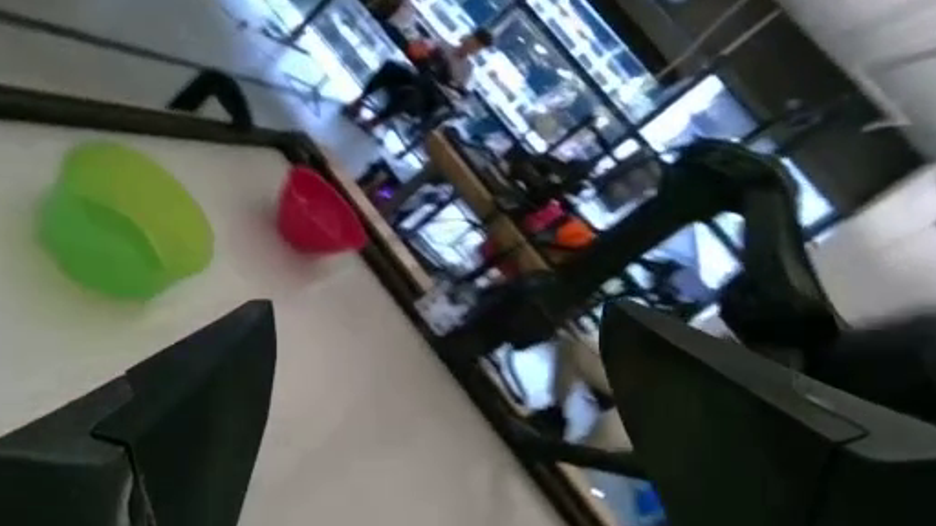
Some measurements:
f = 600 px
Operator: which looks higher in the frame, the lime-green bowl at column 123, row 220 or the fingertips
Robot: The lime-green bowl at column 123, row 220.
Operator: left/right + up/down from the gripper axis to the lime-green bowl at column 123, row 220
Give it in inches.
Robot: Left 7.7 in, then down 3.3 in.
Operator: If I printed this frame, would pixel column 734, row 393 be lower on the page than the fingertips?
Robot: Yes.
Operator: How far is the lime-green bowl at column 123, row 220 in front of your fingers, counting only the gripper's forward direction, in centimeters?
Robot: 29.6 cm.
